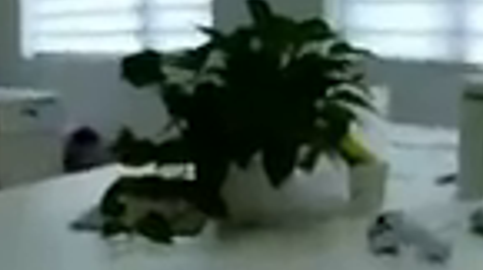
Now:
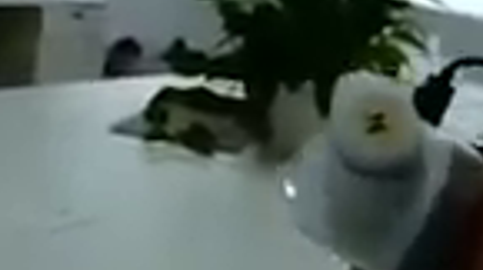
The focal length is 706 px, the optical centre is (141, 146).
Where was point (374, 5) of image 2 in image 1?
[314, 68]
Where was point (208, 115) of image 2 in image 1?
[161, 201]
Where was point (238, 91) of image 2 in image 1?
[189, 174]
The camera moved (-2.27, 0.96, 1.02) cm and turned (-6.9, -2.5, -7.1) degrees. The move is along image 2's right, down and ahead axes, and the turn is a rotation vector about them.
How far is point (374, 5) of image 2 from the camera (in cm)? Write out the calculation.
Match in image 1: (314, 68)
Lens distortion: too large to triangulate
Depth ~ 108.5 cm
